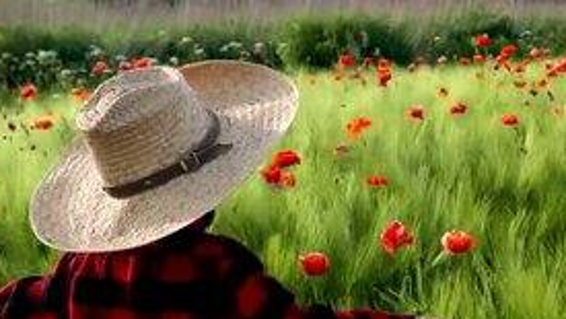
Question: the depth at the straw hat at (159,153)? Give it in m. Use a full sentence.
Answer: The z-distance from the camera to the straw hat at (159,153) is 2.56 meters.

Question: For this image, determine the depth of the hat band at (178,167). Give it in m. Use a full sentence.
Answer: Looking through the camera, the hat band at (178,167) is about 2.58 meters away.

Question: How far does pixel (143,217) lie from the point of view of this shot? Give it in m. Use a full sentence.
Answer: The distance from the camera to pixel (143,217) comes out to 2.52 meters.

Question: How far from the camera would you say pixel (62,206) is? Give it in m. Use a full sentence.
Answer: The camera is separated from pixel (62,206) by 2.72 meters.

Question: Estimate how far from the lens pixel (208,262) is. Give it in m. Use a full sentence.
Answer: Pixel (208,262) lies at roughly 2.53 meters from the camera.

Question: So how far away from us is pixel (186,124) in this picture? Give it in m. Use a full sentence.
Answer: The camera sees pixel (186,124) at a depth of 2.61 meters.

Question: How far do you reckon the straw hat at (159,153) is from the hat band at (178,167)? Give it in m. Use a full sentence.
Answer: From the straw hat at (159,153) to the hat band at (178,167) it is 0.04 meters.

